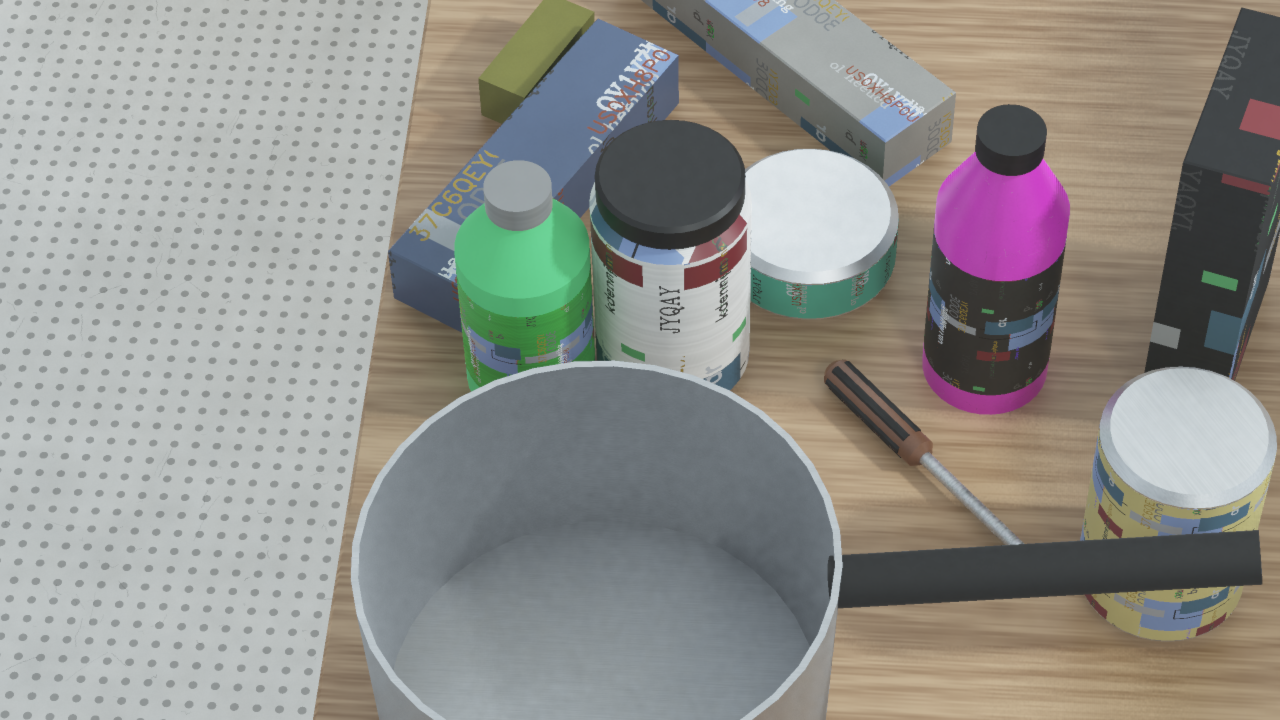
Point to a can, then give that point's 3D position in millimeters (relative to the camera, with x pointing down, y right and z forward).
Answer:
(1177, 484), at (52, 223, 1267)

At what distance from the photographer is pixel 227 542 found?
7.401 ft

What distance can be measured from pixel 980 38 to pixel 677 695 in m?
0.426

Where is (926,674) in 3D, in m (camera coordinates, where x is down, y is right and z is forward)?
(0.138, 0.126, 1.341)

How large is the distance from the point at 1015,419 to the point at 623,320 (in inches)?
7.59

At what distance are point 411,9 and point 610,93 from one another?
110.8cm

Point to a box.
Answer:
(1225, 211)

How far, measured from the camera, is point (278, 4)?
2594 mm

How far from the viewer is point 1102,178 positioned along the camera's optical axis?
151.6 centimetres

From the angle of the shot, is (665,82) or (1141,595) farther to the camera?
(665,82)

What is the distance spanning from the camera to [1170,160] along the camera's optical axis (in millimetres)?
1522

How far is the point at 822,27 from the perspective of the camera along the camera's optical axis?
60.24 inches

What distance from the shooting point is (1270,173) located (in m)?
1.284

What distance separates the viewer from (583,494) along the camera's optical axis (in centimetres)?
137.3

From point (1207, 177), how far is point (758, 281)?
0.246 meters

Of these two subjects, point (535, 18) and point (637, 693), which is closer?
point (637, 693)

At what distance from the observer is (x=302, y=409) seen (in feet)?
7.644

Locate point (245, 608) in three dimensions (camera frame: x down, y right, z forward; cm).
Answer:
(18.0, -28.6, 222.0)
